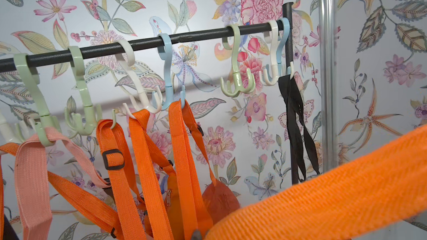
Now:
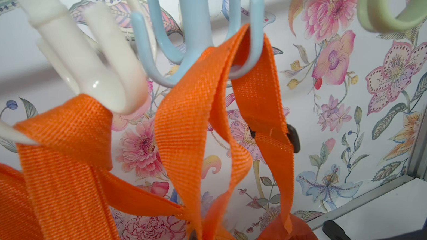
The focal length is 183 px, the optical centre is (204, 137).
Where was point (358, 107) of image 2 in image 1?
[277, 135]
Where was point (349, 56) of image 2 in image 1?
[265, 105]
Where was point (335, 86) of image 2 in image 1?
[260, 121]
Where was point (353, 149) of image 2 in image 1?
[280, 163]
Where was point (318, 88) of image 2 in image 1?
[249, 122]
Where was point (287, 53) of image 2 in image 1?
[228, 102]
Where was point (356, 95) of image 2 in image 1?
[274, 128]
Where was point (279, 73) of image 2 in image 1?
[225, 112]
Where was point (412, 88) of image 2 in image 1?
[310, 125]
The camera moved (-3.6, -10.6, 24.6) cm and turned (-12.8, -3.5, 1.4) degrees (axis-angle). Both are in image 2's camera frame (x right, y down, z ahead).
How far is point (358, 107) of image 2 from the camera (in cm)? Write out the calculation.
Same point in image 1: (277, 135)
Lens distortion: small
Without the rotation = (277, 135) rotated by (12.8, 3.5, -1.4) degrees = (292, 91)
Disparity in x = 292 - 358 = -66 px
Pixels from centre = 292 - 204 = 88 px
Depth = (focal length × move right - pixels from centre × move ahead) / disparity = (183 × (-3.6) - 88 × 24.6) / (-66) = (-658.8 - 2164.8) / (-66) = -2823.6 / (-66) = 42.8 cm
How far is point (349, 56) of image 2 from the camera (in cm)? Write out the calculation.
Same point in image 1: (265, 105)
Lens distortion: small, but non-square pixels can throw off triangulation
Estimated depth ≈ 37.4 cm
